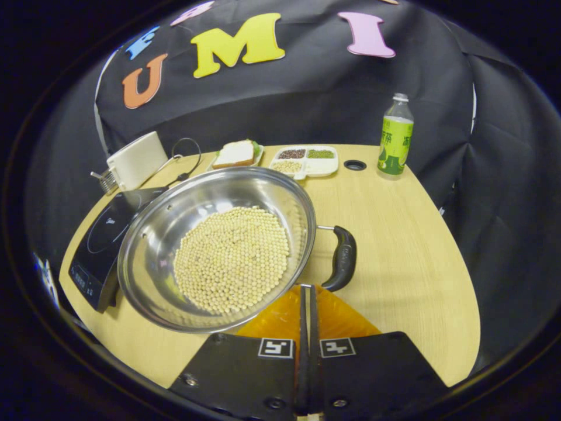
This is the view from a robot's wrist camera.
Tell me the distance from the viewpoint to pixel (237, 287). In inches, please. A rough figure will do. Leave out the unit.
8
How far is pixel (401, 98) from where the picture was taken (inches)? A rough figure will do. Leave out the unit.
10
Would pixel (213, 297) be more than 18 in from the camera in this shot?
no
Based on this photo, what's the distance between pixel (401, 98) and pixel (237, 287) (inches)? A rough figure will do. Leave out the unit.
18
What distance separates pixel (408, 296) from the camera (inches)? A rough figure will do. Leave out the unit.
7
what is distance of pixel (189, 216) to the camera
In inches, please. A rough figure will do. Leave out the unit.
12
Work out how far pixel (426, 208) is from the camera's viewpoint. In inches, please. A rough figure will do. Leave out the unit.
11
